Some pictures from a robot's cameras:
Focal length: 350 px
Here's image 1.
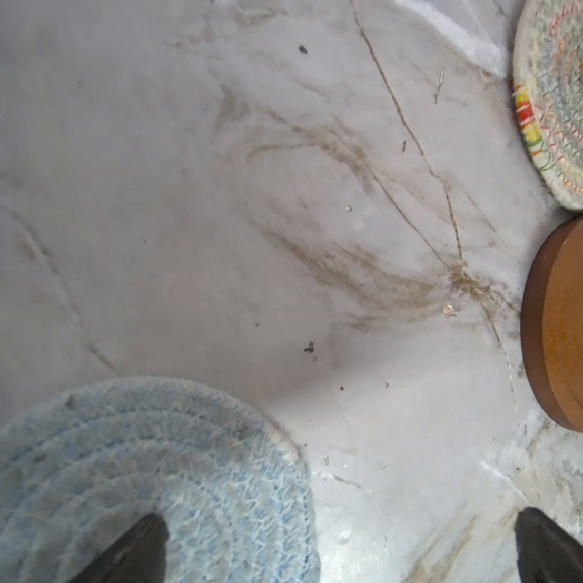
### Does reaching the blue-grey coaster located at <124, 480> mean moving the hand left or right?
Left.

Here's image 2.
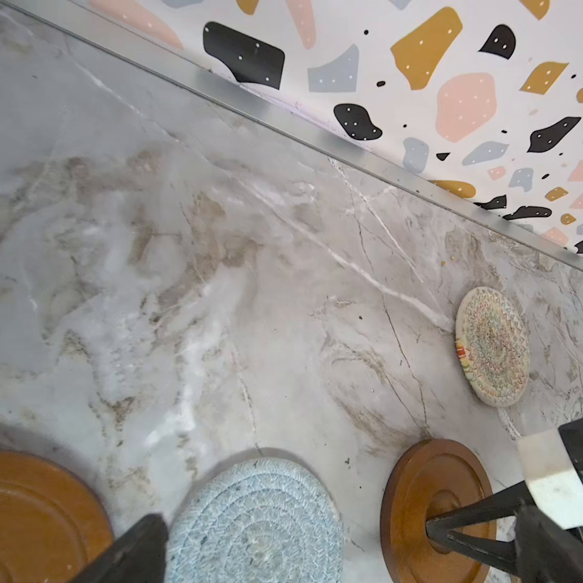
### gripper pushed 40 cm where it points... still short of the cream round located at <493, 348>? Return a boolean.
False

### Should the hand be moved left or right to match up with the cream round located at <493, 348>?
Right.

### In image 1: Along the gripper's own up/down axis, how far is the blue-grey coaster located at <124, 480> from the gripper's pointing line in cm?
1.0 cm up.

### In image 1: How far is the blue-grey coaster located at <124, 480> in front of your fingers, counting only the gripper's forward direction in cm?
1.0 cm.

